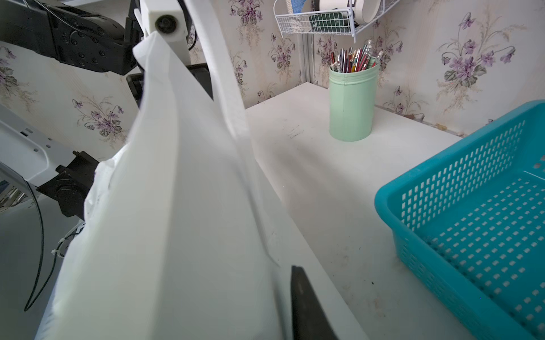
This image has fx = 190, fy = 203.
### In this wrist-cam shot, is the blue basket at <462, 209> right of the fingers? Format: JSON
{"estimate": true}

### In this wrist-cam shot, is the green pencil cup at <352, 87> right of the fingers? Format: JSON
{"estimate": true}

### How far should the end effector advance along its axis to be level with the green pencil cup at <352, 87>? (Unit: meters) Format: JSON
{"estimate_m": 0.367}

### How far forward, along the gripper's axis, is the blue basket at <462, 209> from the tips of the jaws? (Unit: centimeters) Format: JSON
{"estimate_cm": 18.2}

